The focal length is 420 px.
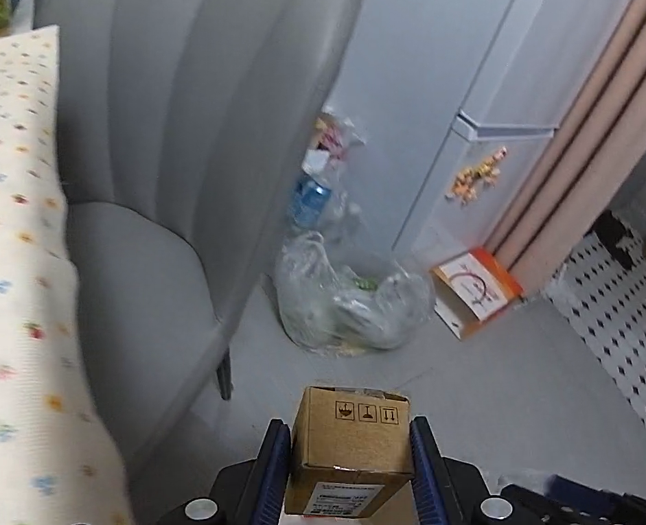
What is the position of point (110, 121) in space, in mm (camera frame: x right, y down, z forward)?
(-310, -216, 539)

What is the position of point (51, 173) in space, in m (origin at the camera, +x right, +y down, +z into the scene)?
(-0.172, -0.063, 0.225)

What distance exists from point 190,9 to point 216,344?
1.424 feet

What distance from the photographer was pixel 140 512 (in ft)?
2.170

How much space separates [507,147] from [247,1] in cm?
73.1

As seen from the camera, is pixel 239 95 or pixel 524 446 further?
pixel 524 446

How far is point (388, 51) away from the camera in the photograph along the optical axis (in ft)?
2.947

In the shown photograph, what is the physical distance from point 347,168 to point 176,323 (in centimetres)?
76.8

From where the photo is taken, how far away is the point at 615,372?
125.1 cm

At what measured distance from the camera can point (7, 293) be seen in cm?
14.1

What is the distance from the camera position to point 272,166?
0.399m

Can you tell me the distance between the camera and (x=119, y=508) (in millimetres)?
123

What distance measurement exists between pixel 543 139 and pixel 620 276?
3.896ft

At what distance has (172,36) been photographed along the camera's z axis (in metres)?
0.475

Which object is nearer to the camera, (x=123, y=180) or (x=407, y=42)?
(x=123, y=180)

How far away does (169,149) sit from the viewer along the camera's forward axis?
1.783ft

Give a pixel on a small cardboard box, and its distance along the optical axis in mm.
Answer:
[349,452], 106 mm

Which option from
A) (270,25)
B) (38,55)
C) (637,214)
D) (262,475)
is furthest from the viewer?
(637,214)
